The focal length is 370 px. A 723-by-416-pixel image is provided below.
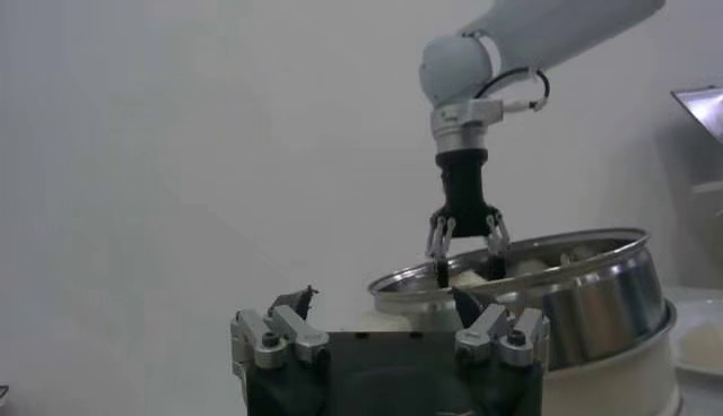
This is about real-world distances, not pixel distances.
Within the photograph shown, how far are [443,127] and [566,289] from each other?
0.225m

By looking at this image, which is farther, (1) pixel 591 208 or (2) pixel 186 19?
(1) pixel 591 208

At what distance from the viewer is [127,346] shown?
0.643m

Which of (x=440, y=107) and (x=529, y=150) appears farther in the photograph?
(x=529, y=150)

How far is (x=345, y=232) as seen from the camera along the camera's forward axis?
737 mm

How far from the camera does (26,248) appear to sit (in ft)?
2.018

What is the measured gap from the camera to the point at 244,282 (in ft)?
2.267

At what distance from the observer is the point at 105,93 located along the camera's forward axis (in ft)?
2.143

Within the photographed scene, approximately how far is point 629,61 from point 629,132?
0.593 ft

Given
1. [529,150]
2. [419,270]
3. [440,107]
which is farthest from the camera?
[529,150]

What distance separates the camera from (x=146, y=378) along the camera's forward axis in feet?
2.125

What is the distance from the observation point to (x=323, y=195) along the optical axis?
73.2 centimetres

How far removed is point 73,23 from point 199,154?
308mm

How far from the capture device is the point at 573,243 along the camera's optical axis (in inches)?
18.34

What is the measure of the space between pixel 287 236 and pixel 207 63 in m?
0.358

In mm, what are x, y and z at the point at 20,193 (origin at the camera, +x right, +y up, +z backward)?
(-575, 26, -617)

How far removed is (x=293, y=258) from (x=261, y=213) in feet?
0.343

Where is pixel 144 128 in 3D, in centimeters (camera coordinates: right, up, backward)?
(-39.5, 14.6, -66.5)

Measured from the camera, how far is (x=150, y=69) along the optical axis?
0.672 m

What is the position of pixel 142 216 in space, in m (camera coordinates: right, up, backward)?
(-0.393, -0.012, -0.657)

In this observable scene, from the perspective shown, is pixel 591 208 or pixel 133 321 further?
pixel 591 208

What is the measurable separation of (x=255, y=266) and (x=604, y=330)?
1.875 ft

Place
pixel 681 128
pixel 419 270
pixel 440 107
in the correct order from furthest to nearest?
pixel 681 128
pixel 419 270
pixel 440 107
